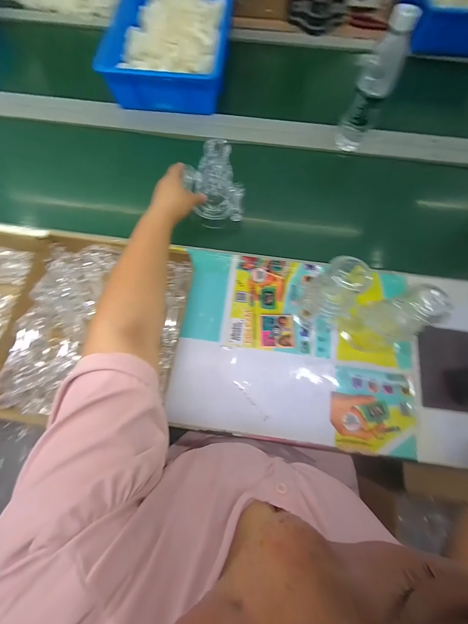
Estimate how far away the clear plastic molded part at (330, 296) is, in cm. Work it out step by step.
Opposite edges: (300, 323), (366, 264)
Real size ≈ 13.9 cm
Apparent size = sqrt((366 - 300)^2 + (323 - 264)^2) = 89 px
Focal length ≈ 260 px
Depth = focal length * real size / apparent size = 260 * 13.9 / 89 = 40.6 cm
